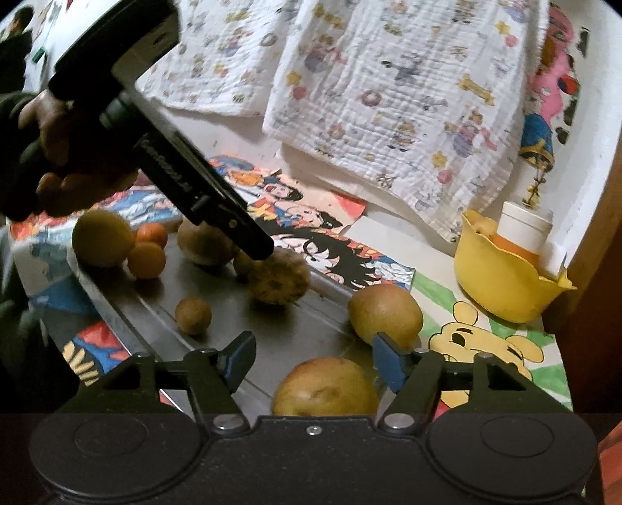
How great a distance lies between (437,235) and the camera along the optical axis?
1.672 ft

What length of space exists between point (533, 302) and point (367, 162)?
14.25 inches

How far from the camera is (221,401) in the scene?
0.062 metres

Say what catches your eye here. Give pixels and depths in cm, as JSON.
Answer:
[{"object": "brown pear-like fruit", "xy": [385, 313], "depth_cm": 21.9}, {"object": "yellow apple", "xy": [326, 390], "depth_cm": 11.9}, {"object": "grey metal tray", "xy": [128, 307], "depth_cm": 19.2}, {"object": "yellow bowl", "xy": [504, 286], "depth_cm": 31.2}, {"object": "yellow fruit", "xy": [102, 237], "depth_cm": 19.5}]

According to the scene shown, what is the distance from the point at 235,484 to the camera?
0.036 metres

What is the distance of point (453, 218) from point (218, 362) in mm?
474

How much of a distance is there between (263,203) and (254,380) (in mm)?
326

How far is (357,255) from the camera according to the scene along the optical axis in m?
0.394

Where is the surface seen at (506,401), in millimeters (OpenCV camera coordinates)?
(46, 32, 54)

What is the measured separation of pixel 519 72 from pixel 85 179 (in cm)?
56.8

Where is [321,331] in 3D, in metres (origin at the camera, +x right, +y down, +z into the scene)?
(0.006, 0.053, 0.240)

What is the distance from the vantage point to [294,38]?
0.415 metres

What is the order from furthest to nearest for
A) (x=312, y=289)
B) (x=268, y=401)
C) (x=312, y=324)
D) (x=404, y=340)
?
(x=312, y=289) → (x=312, y=324) → (x=404, y=340) → (x=268, y=401)

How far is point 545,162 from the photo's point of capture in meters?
0.369

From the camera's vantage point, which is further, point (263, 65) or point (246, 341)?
point (263, 65)

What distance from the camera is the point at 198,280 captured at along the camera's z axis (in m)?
0.253

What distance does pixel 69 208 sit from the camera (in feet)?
0.474

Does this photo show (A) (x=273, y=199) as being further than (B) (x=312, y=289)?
Yes
